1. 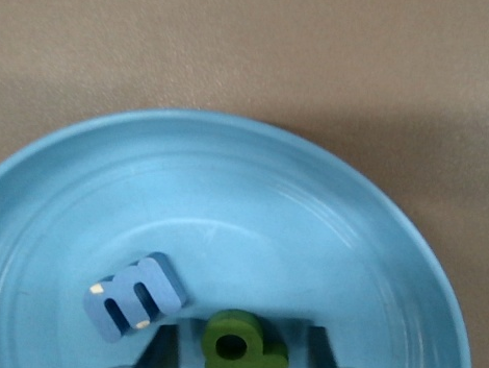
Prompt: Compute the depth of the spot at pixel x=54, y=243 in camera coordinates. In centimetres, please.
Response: Along the camera's viewing axis, the spot at pixel x=54, y=243 is 16.0 cm out.

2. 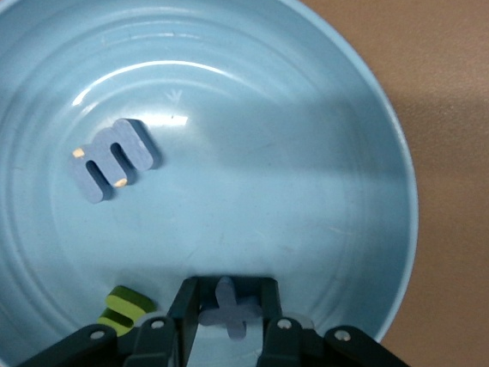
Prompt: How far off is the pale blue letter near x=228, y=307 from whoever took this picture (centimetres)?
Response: The z-distance from the camera to the pale blue letter near x=228, y=307 is 14.7 cm.

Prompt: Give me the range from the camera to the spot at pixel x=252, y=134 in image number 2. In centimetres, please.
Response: Looking through the camera, the spot at pixel x=252, y=134 in image number 2 is about 14.2 cm away.

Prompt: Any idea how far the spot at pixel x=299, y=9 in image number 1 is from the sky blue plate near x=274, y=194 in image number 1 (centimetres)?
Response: Straight-line distance, the spot at pixel x=299, y=9 in image number 1 to the sky blue plate near x=274, y=194 in image number 1: 6.5 cm.

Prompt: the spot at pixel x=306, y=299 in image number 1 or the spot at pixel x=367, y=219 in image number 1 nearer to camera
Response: Measured from the camera, the closer of the spot at pixel x=306, y=299 in image number 1 and the spot at pixel x=367, y=219 in image number 1 is the spot at pixel x=367, y=219 in image number 1.

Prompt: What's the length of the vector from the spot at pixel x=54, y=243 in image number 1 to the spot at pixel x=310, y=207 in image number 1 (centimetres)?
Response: Between the spot at pixel x=54, y=243 in image number 1 and the spot at pixel x=310, y=207 in image number 1, the distance is 10.0 cm.

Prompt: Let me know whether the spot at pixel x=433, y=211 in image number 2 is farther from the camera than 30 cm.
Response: Nope

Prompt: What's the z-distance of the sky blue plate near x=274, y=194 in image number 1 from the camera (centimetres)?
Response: As far as I can tell, the sky blue plate near x=274, y=194 in image number 1 is 14.6 cm from the camera.

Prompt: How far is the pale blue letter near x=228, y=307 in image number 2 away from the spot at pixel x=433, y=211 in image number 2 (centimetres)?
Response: The pale blue letter near x=228, y=307 in image number 2 and the spot at pixel x=433, y=211 in image number 2 sit about 10.2 cm from each other.

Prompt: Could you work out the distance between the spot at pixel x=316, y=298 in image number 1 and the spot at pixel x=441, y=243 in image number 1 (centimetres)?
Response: The distance separating the spot at pixel x=316, y=298 in image number 1 and the spot at pixel x=441, y=243 in image number 1 is roughly 5.3 cm.

